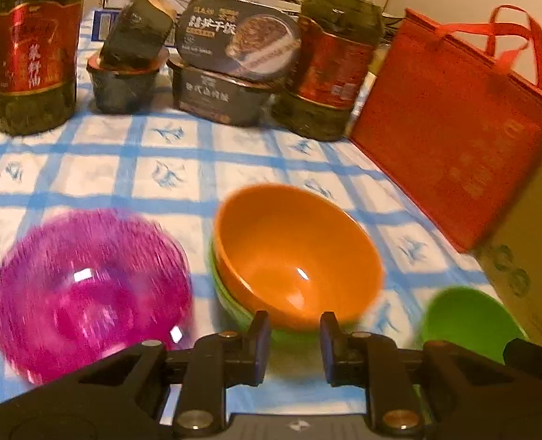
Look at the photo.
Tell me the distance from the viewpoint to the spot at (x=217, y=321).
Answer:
About 32.1 cm.
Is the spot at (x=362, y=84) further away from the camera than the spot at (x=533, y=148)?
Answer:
Yes.
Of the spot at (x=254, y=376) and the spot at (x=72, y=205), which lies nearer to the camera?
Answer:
The spot at (x=254, y=376).
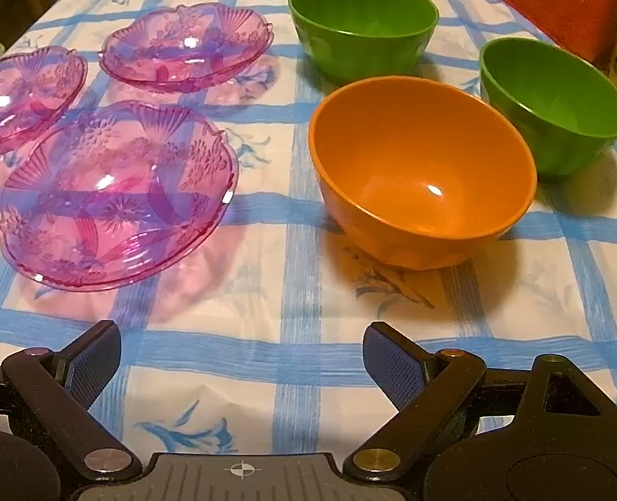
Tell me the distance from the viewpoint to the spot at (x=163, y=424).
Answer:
About 24.5 cm.
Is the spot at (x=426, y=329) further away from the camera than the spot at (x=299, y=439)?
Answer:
Yes.
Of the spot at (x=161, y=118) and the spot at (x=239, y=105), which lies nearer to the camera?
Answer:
The spot at (x=161, y=118).
